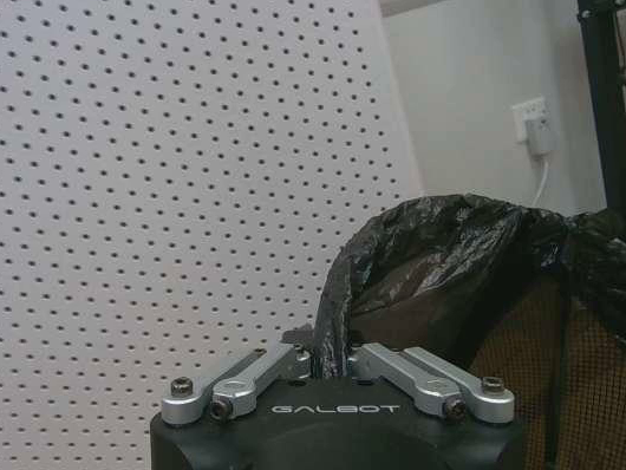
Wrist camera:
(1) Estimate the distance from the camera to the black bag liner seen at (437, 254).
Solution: around 261 millimetres
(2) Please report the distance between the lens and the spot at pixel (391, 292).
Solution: around 248 millimetres
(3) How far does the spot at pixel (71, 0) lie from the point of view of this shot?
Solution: around 375 millimetres
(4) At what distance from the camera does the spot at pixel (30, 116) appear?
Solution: around 384 millimetres
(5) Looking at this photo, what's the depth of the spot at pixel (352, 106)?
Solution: around 445 millimetres
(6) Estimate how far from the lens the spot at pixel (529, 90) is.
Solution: around 1067 millimetres
